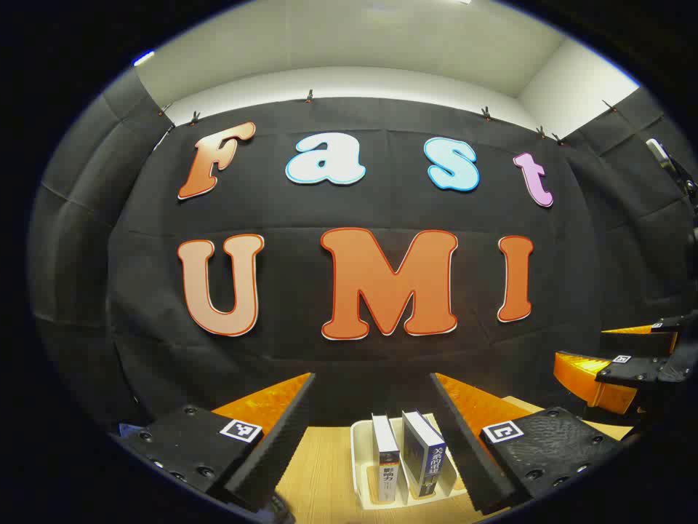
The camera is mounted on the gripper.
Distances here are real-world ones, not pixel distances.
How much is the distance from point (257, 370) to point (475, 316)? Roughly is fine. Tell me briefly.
About 72 cm, straight-line.

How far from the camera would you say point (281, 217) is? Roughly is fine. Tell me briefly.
66 cm or so.

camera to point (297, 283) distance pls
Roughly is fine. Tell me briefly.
65 cm from the camera.

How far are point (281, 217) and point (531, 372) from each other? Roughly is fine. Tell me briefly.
Roughly 111 cm in a straight line.

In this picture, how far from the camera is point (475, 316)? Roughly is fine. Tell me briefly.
Approximately 64 cm.

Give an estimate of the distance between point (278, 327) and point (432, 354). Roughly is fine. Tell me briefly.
Somewhere around 47 cm.

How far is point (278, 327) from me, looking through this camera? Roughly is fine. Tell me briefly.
Estimated at 63 cm.

